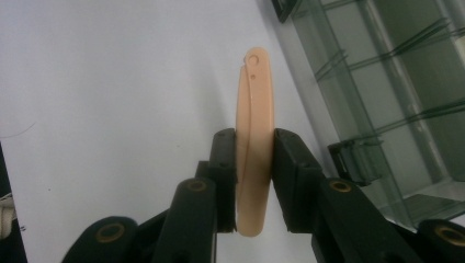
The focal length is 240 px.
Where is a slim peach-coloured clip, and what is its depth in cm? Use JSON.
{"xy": [253, 103], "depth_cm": 8.4}
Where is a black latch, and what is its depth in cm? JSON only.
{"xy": [351, 159], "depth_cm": 13.7}
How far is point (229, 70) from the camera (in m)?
0.165
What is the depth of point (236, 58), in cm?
16.6
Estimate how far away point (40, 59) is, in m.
0.160
